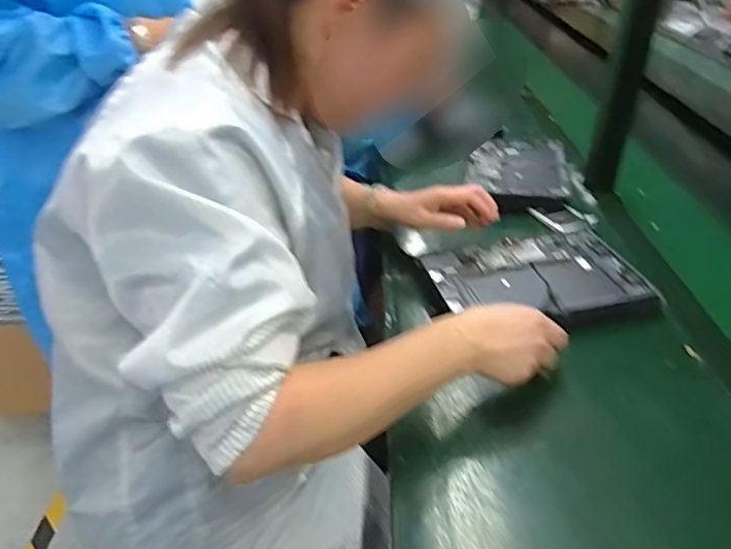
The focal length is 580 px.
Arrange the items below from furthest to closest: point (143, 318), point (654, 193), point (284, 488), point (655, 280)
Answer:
1. point (654, 193)
2. point (655, 280)
3. point (284, 488)
4. point (143, 318)

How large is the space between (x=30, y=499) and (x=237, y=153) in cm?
119.0

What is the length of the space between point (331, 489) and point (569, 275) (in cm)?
40.2

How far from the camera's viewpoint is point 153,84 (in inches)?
19.81

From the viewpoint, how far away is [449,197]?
783 millimetres

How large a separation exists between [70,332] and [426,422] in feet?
1.178

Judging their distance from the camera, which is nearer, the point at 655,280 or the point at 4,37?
the point at 4,37

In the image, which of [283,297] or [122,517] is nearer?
[283,297]

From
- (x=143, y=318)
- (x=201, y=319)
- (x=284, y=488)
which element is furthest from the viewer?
(x=284, y=488)

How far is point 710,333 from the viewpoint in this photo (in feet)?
2.290

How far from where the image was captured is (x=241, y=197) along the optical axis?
0.465 metres

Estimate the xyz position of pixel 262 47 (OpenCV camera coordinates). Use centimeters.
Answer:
(-9.8, -21.4, 54.8)

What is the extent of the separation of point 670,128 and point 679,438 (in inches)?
26.18

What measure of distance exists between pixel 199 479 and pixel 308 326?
0.625 ft

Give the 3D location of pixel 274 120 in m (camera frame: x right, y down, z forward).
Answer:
(-0.083, -0.140, 0.527)

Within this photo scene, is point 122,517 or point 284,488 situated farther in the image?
point 284,488

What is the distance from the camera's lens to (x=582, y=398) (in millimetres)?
728

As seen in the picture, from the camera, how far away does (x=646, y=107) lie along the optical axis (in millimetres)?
1107

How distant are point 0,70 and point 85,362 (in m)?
0.378

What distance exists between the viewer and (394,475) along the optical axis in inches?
20.95

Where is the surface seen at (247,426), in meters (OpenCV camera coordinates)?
(-0.090, 0.116, 0.442)

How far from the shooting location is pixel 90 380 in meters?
0.557

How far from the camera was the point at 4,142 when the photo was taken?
76.0cm
